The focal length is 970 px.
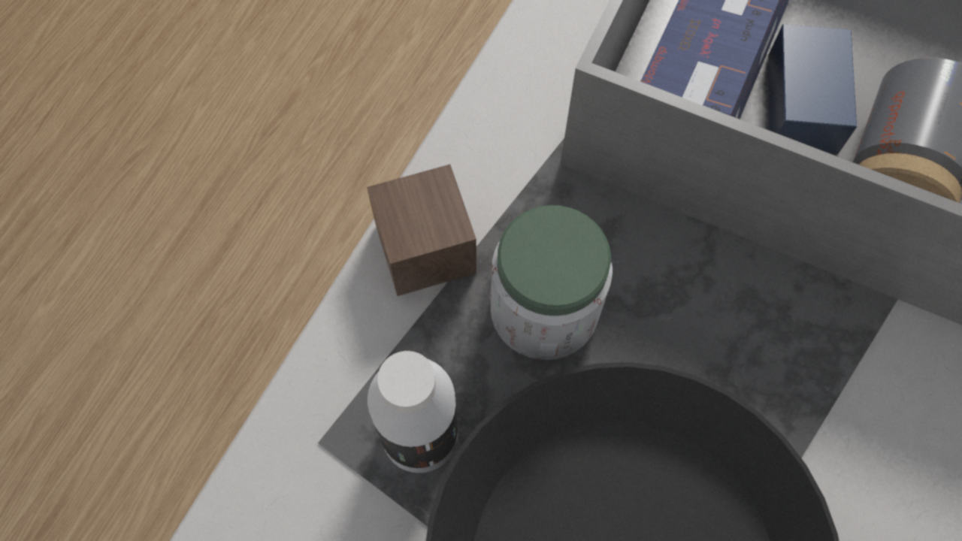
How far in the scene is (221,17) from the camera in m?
1.749

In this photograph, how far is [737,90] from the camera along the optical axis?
0.631m

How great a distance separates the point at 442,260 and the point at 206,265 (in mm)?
1021

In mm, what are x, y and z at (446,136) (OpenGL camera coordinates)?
(-25, 99, -713)

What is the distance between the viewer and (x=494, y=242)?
2.223 ft

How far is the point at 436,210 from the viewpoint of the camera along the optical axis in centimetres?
62.4

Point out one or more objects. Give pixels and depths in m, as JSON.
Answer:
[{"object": "bottle", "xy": [414, 412], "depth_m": 0.516}]

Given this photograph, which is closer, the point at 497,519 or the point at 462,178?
the point at 497,519

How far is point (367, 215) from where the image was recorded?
5.238ft

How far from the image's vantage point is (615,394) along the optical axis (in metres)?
0.610

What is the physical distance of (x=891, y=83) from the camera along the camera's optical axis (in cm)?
66.2

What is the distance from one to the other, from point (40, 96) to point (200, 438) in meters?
0.694

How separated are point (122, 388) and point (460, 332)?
0.998 m

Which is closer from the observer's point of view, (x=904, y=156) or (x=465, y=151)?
(x=904, y=156)

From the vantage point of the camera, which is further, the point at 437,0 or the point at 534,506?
the point at 437,0

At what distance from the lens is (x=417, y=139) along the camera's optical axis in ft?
5.421

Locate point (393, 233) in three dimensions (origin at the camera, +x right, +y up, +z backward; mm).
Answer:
(-56, 24, -617)

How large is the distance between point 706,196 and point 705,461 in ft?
0.579
